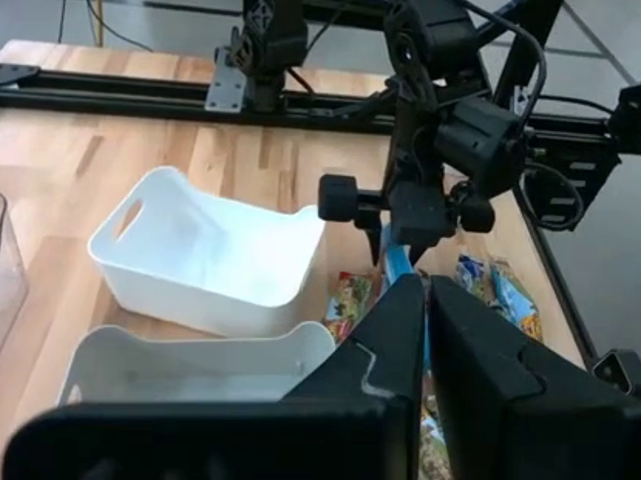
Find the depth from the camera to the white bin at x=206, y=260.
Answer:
21.0 inches or so.
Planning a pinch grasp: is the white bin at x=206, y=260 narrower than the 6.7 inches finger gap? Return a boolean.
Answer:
true
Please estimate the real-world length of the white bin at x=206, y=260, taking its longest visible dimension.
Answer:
Best guess, 7.8 inches.
